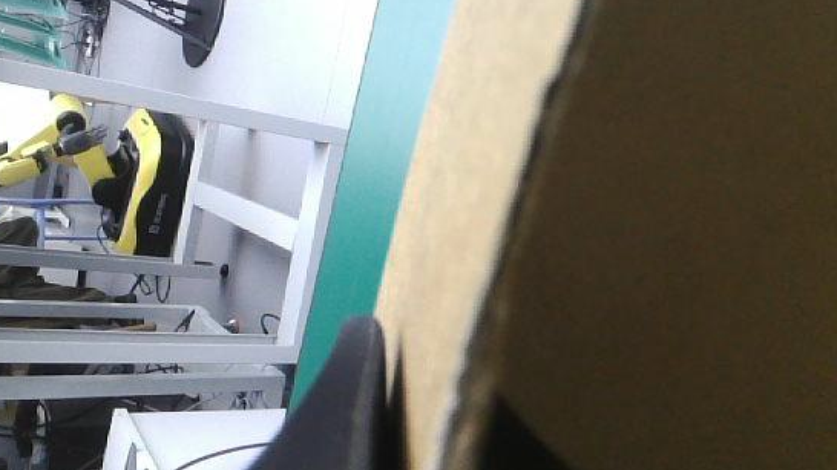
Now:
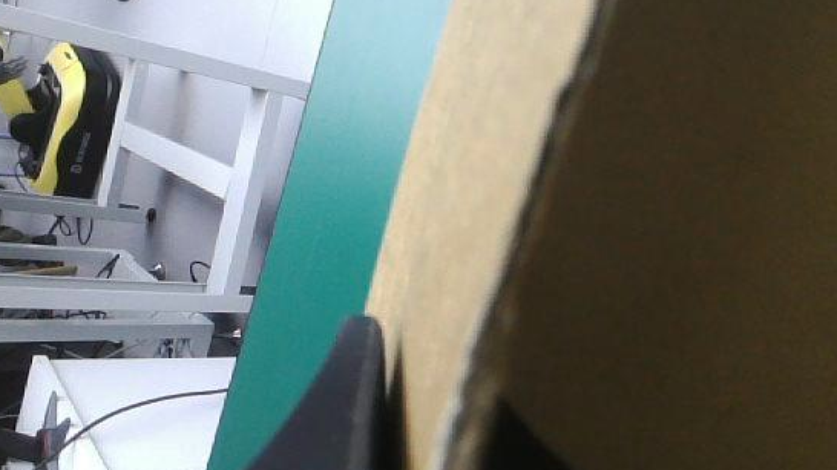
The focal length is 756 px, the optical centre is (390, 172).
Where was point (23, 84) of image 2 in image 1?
[104, 151]
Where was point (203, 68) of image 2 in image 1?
[267, 124]
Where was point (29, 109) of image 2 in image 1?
[110, 174]
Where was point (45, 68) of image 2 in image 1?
[124, 134]
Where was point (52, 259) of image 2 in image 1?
[133, 317]
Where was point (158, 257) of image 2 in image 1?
[232, 312]
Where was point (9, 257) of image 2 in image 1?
[94, 316]
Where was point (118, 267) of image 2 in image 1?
[194, 322]
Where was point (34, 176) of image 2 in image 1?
[115, 238]
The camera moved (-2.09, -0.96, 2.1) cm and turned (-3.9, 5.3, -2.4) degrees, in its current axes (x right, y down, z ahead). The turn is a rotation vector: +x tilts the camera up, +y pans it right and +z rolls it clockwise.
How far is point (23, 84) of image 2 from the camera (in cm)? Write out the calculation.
Same point in image 1: (104, 151)
Lens distortion: small
Corrected for the turn = (104, 151) rotated by (3.9, -5.3, 2.4) degrees = (22, 83)
Parallax in x = 22 - 23 = -1 px, too small to triangulate
Estimated depth ~ 252.7 cm
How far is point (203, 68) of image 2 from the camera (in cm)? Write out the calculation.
Same point in image 1: (267, 124)
Lens distortion: small
Corrected for the turn = (267, 124) rotated by (3.9, -5.3, 2.4) degrees = (196, 64)
Parallax in x = 196 - 203 = -7 px, too small to triangulate
Estimated depth ~ 142.8 cm
